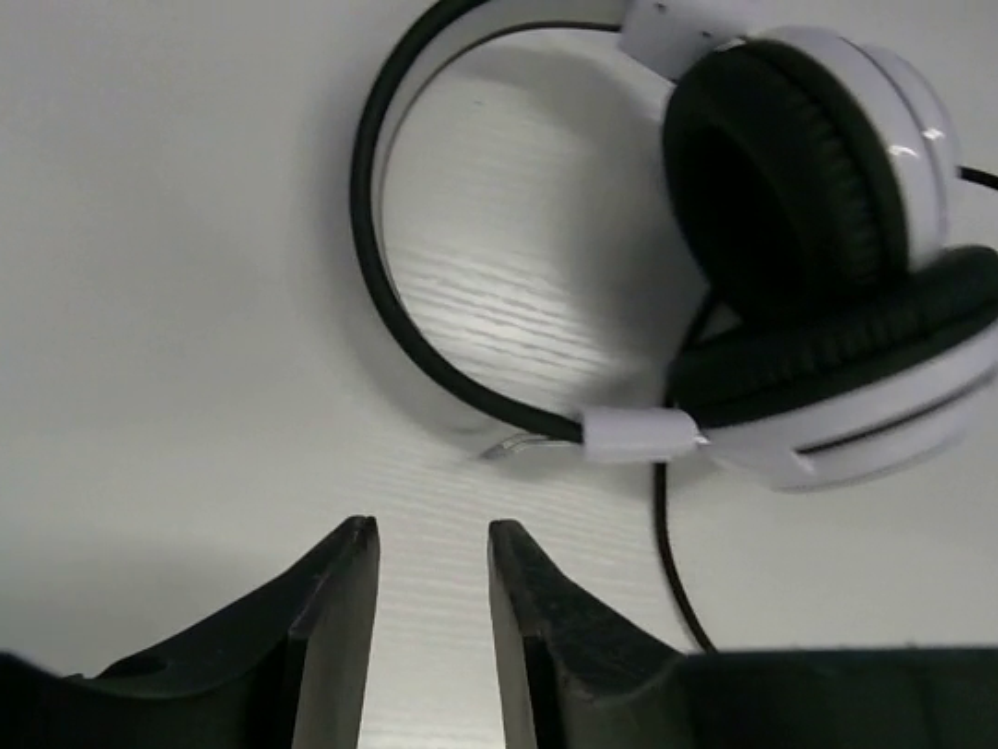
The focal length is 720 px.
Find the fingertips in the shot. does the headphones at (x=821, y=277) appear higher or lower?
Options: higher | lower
higher
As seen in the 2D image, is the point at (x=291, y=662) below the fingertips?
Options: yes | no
yes
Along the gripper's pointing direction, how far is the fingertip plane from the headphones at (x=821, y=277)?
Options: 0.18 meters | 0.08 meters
0.08 meters
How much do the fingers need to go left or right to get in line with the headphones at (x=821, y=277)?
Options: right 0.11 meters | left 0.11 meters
right 0.11 meters
